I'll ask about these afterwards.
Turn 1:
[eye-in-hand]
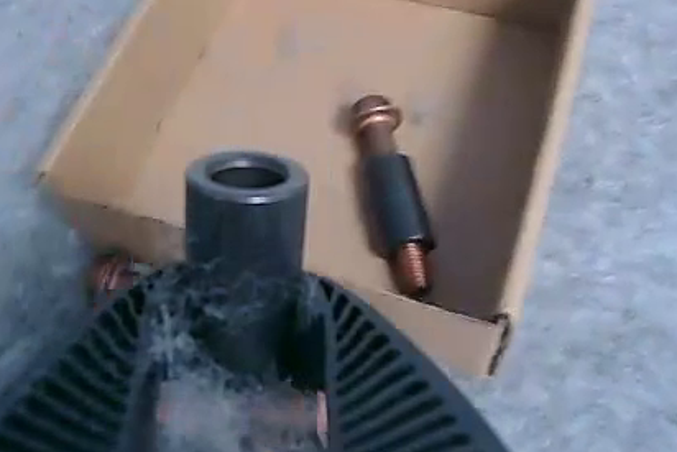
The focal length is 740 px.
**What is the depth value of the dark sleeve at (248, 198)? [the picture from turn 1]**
About 4.0 inches

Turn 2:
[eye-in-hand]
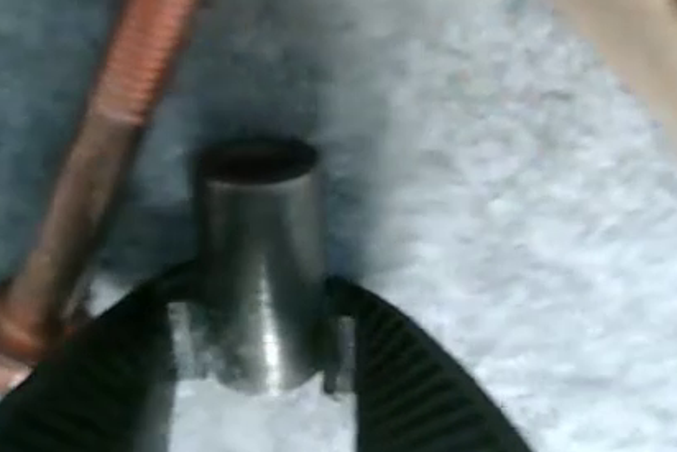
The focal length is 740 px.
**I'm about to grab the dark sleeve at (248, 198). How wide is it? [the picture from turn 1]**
About 0.7 inches

